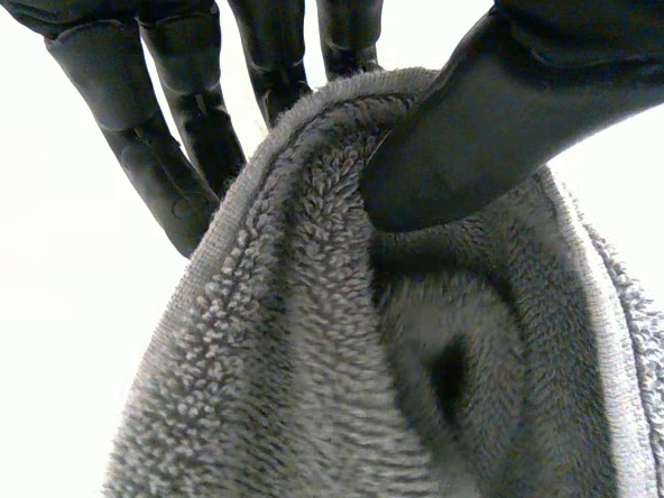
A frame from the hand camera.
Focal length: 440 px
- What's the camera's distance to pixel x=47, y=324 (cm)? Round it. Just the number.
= 55
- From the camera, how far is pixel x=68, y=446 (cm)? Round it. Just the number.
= 56
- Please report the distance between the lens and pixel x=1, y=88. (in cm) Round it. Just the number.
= 54
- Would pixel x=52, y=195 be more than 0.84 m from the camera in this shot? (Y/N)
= N
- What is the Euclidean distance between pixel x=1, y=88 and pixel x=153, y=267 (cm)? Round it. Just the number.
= 28
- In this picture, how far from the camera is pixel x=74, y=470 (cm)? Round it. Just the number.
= 56
